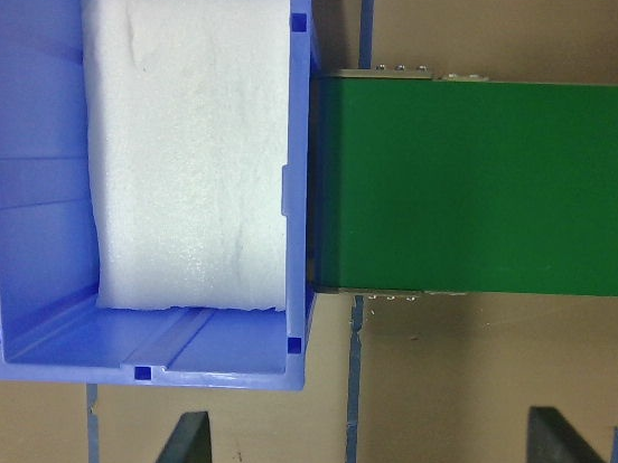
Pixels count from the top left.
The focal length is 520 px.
Now determine: point (80, 211) or point (552, 100), which is farther from the camera? Answer: point (80, 211)
What distance is point (127, 21) from the camera at? Answer: approximately 400 mm
Range to point (152, 282)? Answer: approximately 422 mm
